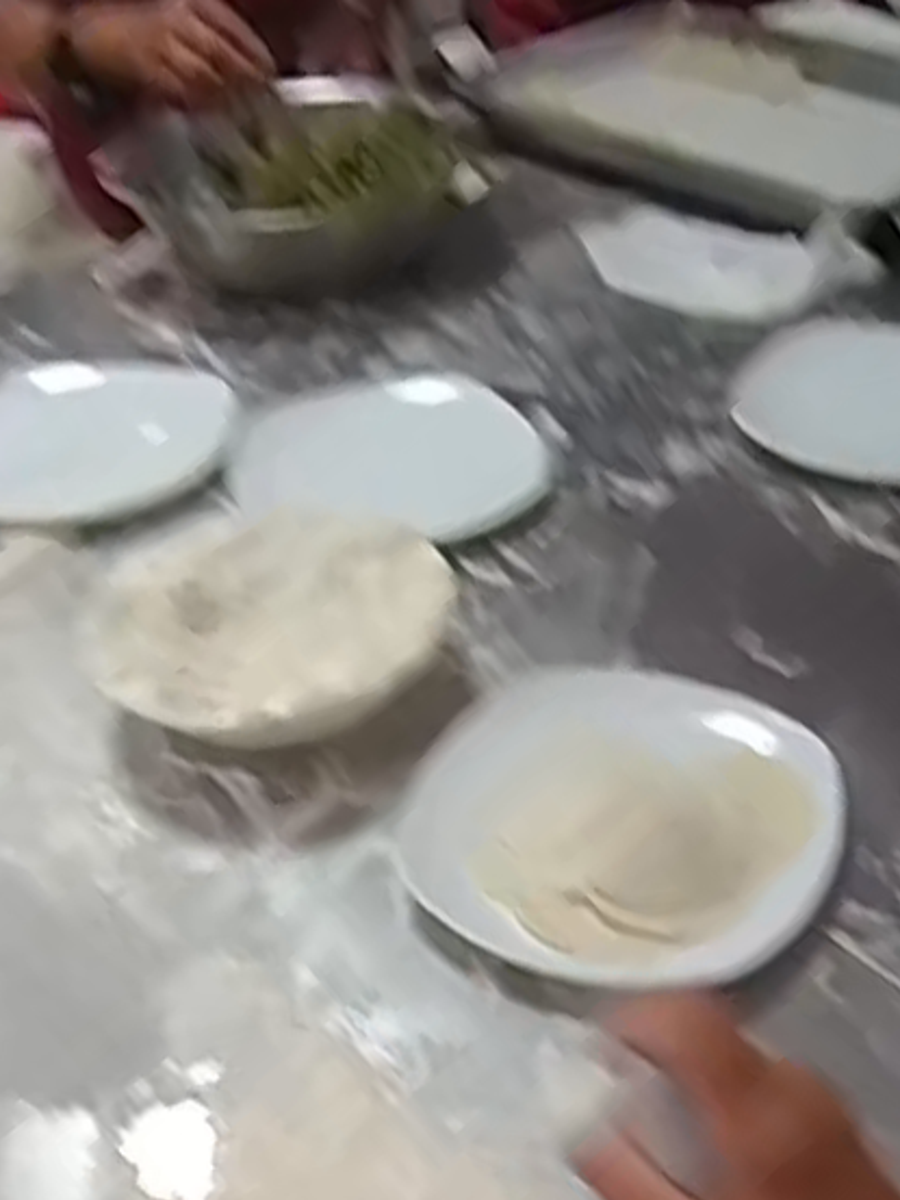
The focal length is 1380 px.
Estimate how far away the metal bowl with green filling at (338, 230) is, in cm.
109.6
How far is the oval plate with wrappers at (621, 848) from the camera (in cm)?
61.2
